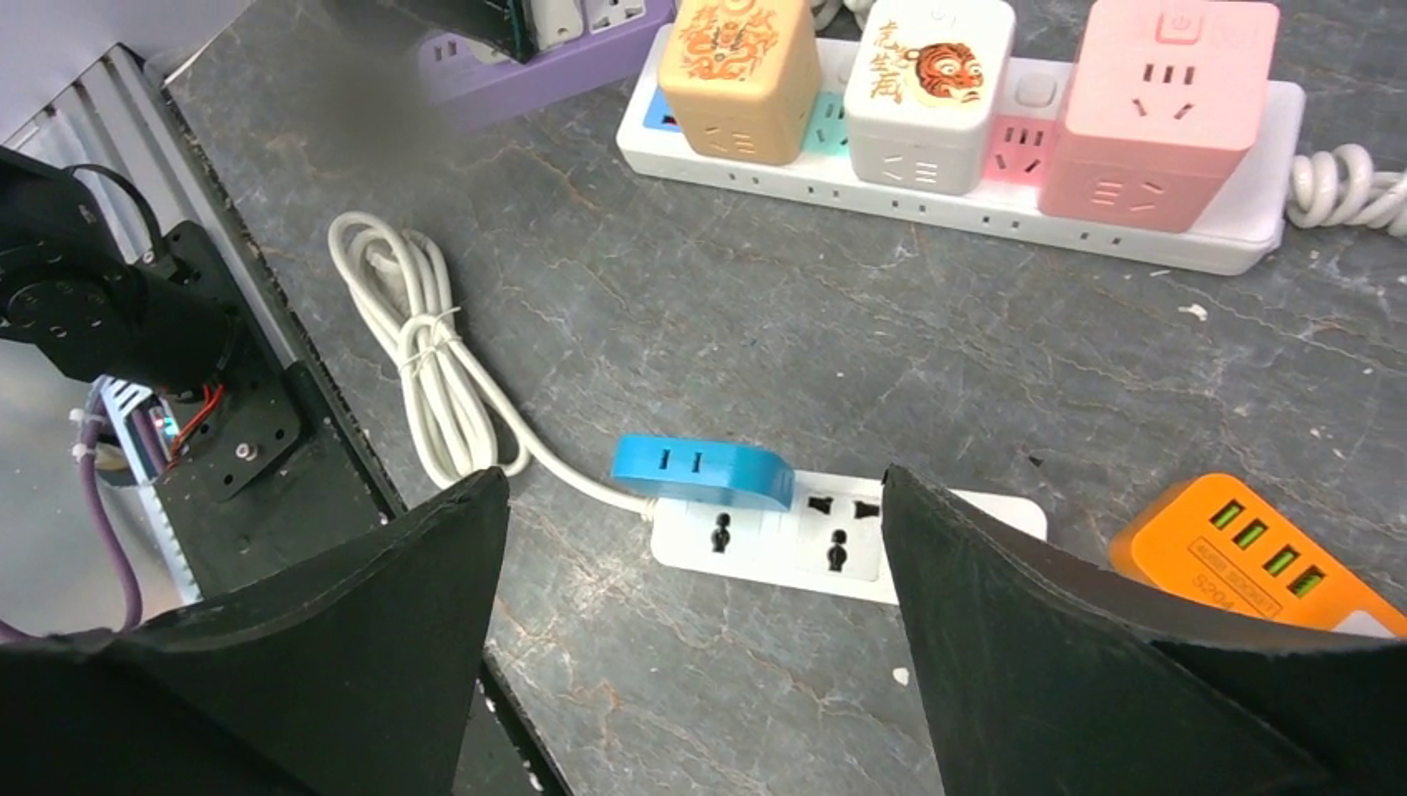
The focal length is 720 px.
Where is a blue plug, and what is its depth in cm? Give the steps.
Pixel: (725, 473)
Opposite edges: (614, 460), (792, 482)
Span in pixels = √((792 − 614)² + (482 − 460)²) = 179 px
True span ≈ 6.6 cm
Distance = focal length × true span / span in pixels = 720 × 6.6 / 179 = 26.5 cm
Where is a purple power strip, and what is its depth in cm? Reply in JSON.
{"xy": [481, 92], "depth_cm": 41.9}
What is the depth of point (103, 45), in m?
0.56
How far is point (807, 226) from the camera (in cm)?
36.7
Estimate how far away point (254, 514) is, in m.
0.40
